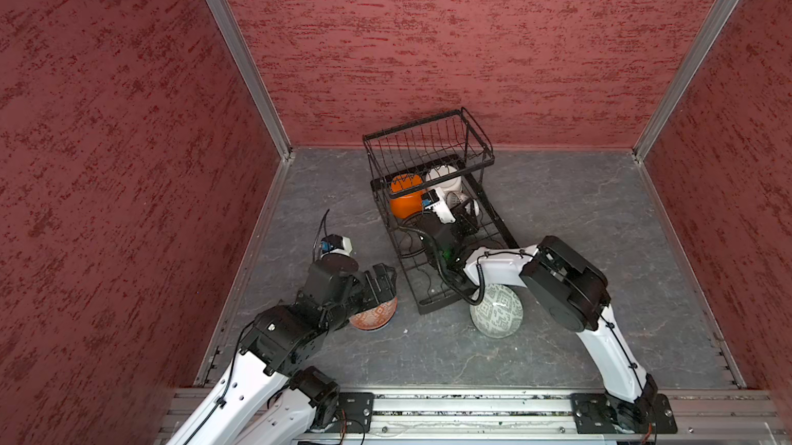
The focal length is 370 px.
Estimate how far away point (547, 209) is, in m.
1.10
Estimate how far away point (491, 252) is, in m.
0.71
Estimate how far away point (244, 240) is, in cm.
104.1
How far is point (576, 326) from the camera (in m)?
0.55
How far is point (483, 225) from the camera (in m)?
1.02
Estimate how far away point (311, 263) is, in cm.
97.5
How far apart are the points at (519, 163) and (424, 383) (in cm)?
70.4
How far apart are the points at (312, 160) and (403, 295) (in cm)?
56.4
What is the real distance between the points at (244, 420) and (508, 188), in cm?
85.6
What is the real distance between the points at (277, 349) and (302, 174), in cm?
77.2
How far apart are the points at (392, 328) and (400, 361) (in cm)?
7.7
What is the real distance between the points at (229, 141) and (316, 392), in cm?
65.7
